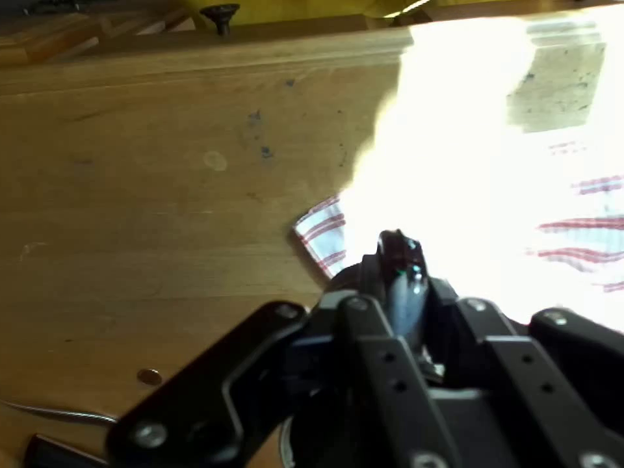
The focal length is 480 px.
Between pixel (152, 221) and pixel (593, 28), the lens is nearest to pixel (593, 28).
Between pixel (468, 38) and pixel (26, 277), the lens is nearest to pixel (468, 38).
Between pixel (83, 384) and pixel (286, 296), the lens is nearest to pixel (286, 296).
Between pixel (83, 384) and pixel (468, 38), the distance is 45 cm.
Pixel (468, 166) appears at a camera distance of 32 cm.
